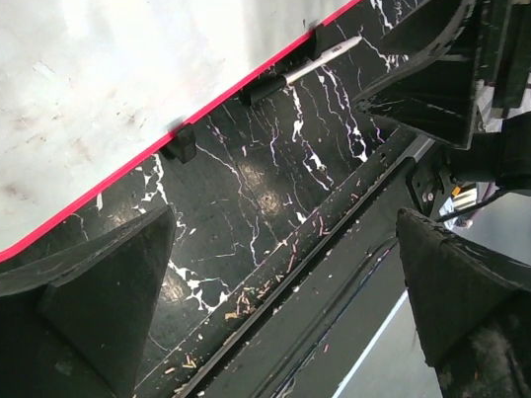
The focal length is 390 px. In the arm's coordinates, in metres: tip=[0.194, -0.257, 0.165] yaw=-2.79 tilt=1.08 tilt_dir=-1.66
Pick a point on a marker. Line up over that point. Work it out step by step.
Marker: at (256, 94)
Where the gripper would land: (146, 200)
Error right in the picture ≈ 0.084 m
Error up in the picture ≈ 0.086 m
Picture right, in the arm's axes = (cos(yaw), sin(yaw)) = (cos(-2.79), sin(-2.79)) = (-0.939, -0.344)
Picture up, in the arm's axes = (-sin(yaw), cos(yaw)) = (0.344, -0.939)
Move = error right × picture right + error up × picture up = 0.084 × (-0.939, -0.344) + 0.086 × (0.344, -0.939) = (-0.049, -0.110) m
Goal = tip + move = (0.194, -0.257) + (-0.049, -0.110) = (0.145, -0.367) m
Distance to move = √((-0.049)² + (-0.110)²) = 0.120 m
Lined up before the move (within 0.02 m)? 0.120 ≥ 0.02, so no
